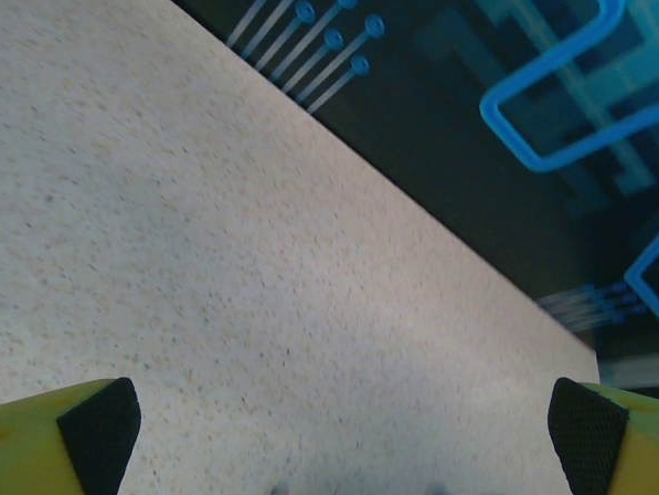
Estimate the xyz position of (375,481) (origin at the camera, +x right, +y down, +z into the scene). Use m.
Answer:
(0.042, 0.210, 0.385)

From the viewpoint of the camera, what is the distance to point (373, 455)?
39.3 cm

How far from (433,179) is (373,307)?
195 mm

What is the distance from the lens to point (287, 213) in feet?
1.388

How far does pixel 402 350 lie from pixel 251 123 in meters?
0.286

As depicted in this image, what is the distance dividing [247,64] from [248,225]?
0.189m

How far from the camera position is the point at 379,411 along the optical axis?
41.4 centimetres

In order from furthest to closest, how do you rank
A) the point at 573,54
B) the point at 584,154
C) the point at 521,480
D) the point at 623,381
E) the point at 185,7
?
the point at 623,381 > the point at 521,480 > the point at 584,154 > the point at 185,7 > the point at 573,54

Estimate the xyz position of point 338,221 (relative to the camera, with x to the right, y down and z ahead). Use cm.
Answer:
(1.0, -2.8, 46.7)

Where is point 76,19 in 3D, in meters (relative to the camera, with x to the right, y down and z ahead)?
(-0.204, -0.184, 0.346)

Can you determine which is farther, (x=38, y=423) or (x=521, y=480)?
(x=521, y=480)

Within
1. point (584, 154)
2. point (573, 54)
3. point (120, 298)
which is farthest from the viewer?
point (584, 154)

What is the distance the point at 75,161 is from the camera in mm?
308

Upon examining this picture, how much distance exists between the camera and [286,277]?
39.6 centimetres

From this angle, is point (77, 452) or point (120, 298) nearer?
point (77, 452)

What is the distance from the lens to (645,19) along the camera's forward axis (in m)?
0.355

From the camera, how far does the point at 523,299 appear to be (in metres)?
0.694

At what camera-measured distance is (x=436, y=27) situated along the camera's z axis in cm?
39.5

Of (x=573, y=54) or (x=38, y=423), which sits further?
(x=573, y=54)

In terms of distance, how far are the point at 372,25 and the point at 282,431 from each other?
0.372 m

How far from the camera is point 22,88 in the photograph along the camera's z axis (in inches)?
11.87

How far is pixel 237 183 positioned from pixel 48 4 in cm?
19.8

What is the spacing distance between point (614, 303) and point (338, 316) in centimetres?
51.7
